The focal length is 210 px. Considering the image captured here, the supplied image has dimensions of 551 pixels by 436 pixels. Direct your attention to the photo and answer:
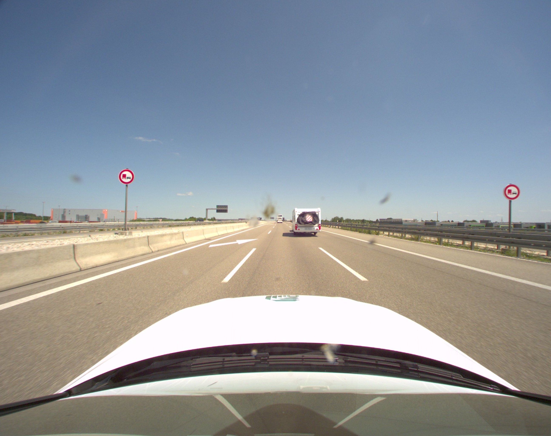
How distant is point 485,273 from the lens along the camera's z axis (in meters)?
5.61

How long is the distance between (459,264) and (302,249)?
19.6 ft

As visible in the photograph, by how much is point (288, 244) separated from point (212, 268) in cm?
685

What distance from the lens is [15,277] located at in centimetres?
486

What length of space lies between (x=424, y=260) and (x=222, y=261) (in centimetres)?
728

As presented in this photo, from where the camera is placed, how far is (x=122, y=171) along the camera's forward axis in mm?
10107

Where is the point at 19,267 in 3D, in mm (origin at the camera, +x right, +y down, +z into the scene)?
(-6325, 1215, 5007)

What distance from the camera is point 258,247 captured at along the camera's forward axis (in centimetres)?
1137

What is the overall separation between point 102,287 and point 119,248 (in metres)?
4.02

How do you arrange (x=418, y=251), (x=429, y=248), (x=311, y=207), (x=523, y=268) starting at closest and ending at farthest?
(x=523, y=268) → (x=418, y=251) → (x=429, y=248) → (x=311, y=207)

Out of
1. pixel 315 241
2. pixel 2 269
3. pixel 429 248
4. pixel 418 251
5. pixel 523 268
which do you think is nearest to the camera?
pixel 2 269

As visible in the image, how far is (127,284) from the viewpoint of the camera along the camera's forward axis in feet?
16.3

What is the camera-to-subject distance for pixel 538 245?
753 centimetres

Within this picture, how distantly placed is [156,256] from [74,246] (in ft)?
8.88

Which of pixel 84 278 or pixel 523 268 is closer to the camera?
pixel 84 278

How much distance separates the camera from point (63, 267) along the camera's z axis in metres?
5.89

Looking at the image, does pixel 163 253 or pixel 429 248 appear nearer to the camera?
pixel 163 253

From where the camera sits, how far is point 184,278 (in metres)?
5.48

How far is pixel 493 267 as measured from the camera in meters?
6.28

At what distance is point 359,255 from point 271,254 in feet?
12.3

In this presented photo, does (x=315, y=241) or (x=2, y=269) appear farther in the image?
(x=315, y=241)

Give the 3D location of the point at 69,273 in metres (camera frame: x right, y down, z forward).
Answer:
(-6.10, 1.63, 6.00)

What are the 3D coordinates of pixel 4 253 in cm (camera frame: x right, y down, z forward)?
(-637, 84, 477)
